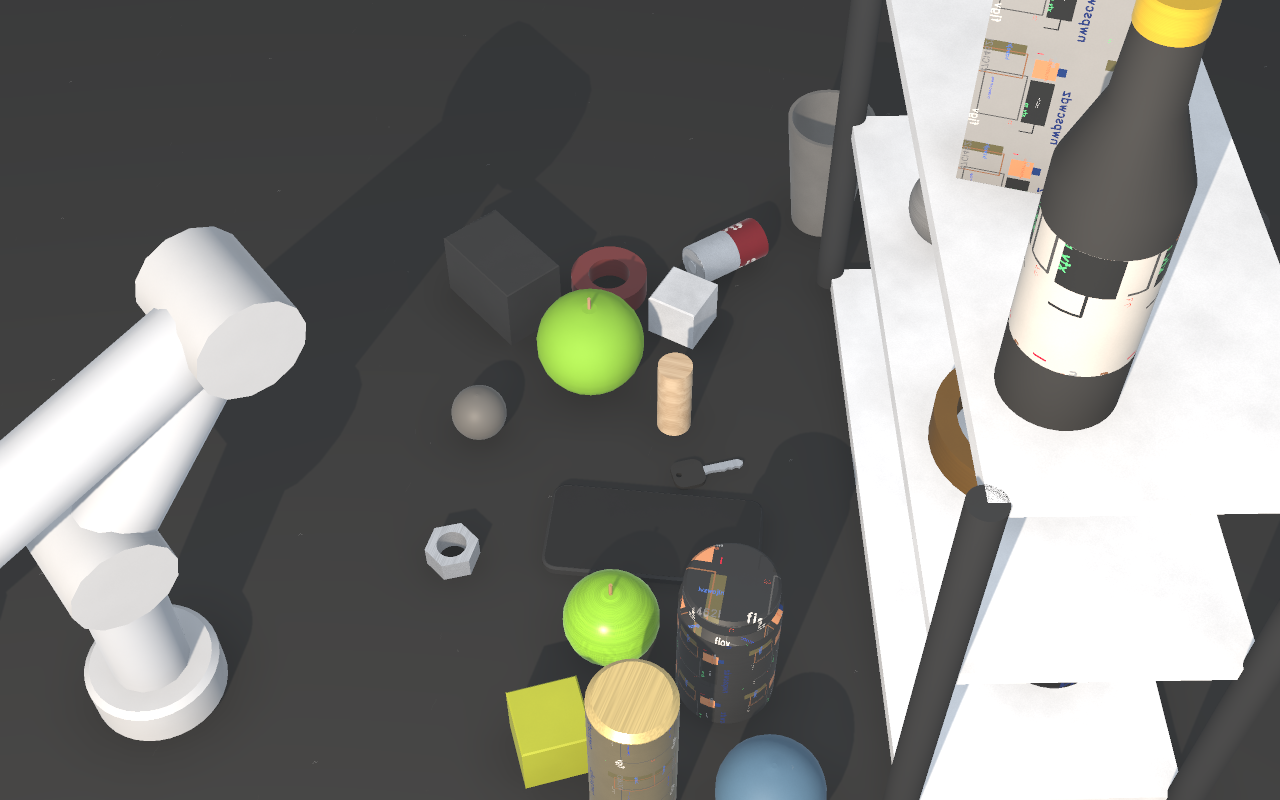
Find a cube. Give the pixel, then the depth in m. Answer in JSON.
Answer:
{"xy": [549, 731], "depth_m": 0.960}

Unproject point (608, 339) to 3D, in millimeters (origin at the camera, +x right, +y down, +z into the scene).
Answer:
(-23, -43, 1133)

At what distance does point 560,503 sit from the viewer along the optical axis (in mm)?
1112

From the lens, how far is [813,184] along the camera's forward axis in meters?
1.240

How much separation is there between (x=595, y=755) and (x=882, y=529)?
11.77 inches

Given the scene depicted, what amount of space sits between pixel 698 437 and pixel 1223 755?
424 millimetres

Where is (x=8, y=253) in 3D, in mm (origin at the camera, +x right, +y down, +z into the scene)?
(-508, -118, 1277)

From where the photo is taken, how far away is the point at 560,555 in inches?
42.68

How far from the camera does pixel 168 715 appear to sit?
3.224 ft

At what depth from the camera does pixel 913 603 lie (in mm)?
1056

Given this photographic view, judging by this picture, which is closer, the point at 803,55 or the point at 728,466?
the point at 728,466

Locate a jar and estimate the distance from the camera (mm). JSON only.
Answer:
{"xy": [728, 632], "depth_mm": 925}

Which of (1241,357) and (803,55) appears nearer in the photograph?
(1241,357)

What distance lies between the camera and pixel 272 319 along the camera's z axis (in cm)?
82.7

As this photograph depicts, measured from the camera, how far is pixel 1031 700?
101.1 cm

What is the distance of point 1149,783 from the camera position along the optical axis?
3.198 feet

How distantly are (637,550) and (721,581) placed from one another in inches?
6.23

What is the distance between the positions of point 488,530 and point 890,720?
30.5cm

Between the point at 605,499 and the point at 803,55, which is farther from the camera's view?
the point at 803,55
